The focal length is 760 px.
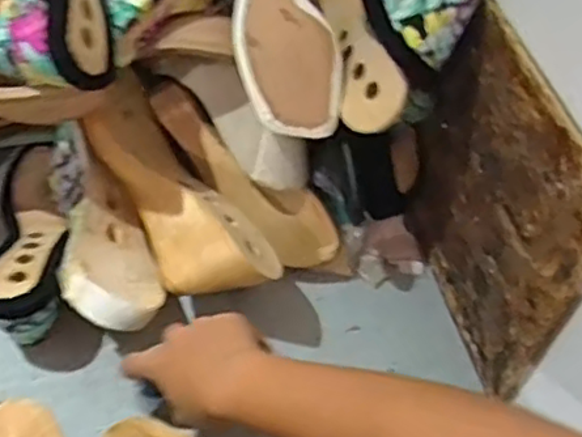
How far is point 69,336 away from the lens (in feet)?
2.113

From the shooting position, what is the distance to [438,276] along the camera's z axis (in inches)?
28.09

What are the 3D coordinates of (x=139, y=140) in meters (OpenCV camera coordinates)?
(-0.133, -0.068, 0.658)

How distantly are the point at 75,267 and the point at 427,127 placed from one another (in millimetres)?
334

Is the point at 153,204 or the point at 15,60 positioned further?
the point at 153,204

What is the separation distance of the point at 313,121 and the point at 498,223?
16.7 centimetres

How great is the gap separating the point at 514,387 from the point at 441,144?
21.6 centimetres

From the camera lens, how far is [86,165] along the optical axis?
657 millimetres

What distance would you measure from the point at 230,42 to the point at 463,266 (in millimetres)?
275

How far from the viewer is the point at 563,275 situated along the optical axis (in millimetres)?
514

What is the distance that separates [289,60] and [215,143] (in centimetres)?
12.3

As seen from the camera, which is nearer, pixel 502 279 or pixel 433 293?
pixel 502 279

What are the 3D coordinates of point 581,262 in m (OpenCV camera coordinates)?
(0.186, 0.028, 0.487)

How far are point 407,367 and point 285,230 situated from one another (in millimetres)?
158

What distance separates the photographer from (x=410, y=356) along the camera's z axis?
2.142 ft

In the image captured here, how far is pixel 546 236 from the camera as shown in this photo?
0.525m

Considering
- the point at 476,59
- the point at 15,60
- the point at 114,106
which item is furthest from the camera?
the point at 114,106

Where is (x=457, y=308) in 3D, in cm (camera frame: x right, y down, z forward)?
(14.9, 8.0, 68.3)

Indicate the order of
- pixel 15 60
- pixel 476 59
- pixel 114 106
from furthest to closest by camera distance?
pixel 114 106, pixel 476 59, pixel 15 60

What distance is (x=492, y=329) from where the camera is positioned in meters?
0.619

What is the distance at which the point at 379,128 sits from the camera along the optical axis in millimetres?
592

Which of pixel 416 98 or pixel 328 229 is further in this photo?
pixel 328 229

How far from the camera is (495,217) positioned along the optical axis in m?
0.598
